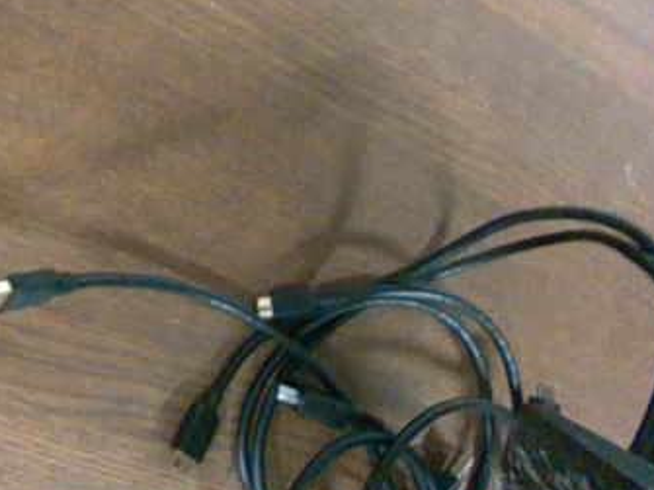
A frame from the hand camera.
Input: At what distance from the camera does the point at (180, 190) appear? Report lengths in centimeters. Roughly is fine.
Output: 27 cm.
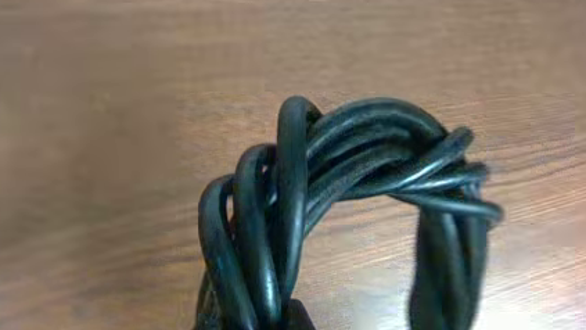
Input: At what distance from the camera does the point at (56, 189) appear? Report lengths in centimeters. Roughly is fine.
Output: 24 cm.
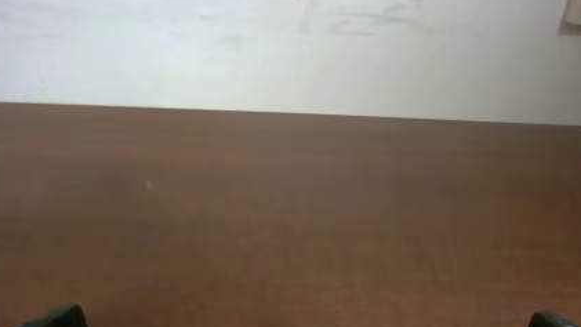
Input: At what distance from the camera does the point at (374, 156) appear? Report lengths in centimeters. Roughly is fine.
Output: 52 cm.
